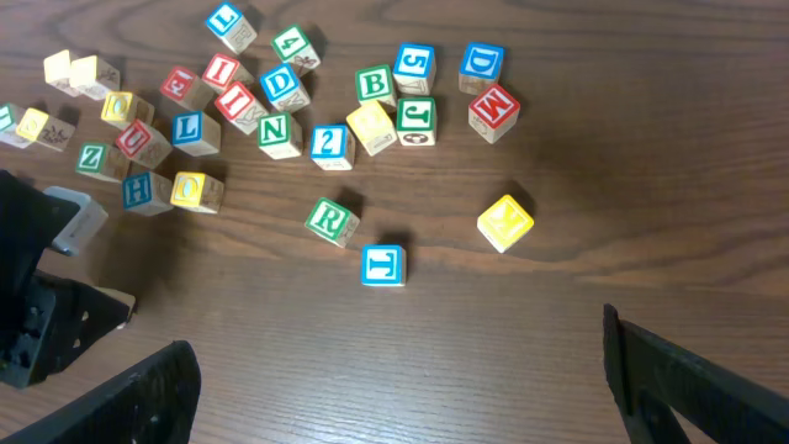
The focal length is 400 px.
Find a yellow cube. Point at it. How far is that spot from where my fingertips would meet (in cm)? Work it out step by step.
Where the fingertips would meet: pixel (389, 367), depth ≈ 9.5 cm
Yellow cube: pixel (506, 222), depth ≈ 29.7 cm
Ahead = object depth - fingertip depth = 29.7 - 9.5 = 20.2 cm
Right of the fingertips ≈ 8.6 cm
Down from the fingertips ≈ -3.3 cm
Straight-line distance = √(ahead² + right² + down²) = √(20.2² + 8.6² + (-3.3)²) = 22.2 cm
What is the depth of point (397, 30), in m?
0.38
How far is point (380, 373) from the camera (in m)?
0.32
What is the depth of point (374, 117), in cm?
33.4
